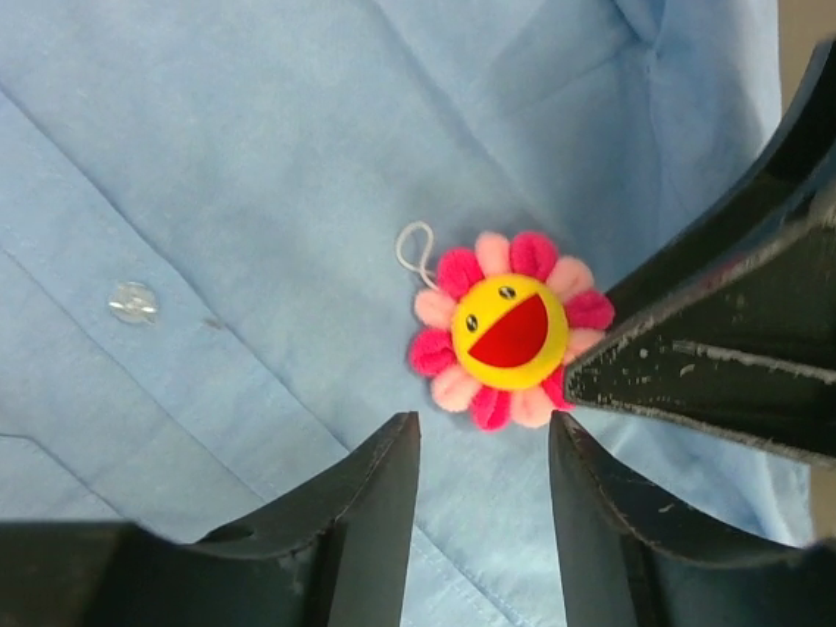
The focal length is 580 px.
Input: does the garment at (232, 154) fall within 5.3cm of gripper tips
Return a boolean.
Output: false
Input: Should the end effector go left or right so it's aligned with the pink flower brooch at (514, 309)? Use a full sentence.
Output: For alignment with the pink flower brooch at (514, 309), the direction of travel is right.
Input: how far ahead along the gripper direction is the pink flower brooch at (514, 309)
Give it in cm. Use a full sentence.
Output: Along where the gripper points, the separation between its tips and the pink flower brooch at (514, 309) is 5.9cm.
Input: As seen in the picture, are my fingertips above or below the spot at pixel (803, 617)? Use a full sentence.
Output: In the picture, the fingertips are above the spot at pixel (803, 617).
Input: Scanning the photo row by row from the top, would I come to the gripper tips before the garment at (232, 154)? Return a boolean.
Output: False.
